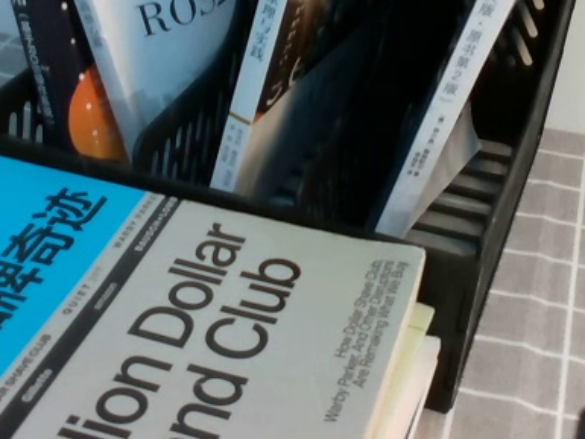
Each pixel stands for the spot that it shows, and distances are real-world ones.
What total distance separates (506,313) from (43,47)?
10.66 inches

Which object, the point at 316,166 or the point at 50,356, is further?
the point at 316,166

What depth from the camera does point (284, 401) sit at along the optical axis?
30.8 cm

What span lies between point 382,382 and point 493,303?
188 millimetres

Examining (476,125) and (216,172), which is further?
(476,125)

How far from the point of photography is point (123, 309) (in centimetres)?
34.1

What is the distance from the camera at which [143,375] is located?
316 mm

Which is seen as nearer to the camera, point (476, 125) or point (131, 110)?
point (131, 110)

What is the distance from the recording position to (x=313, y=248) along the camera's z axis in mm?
371

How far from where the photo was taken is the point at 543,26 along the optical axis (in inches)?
22.08

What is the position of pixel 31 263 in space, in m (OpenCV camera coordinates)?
(-0.103, 0.017, 0.360)

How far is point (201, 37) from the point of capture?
0.48 meters

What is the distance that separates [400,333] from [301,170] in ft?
0.79

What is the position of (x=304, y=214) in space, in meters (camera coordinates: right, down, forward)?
(0.005, -0.002, 0.391)

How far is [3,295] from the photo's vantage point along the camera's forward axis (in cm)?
34.5

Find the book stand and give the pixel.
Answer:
(505,146)

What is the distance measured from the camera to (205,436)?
29.5cm

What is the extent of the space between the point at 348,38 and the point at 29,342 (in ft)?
0.87
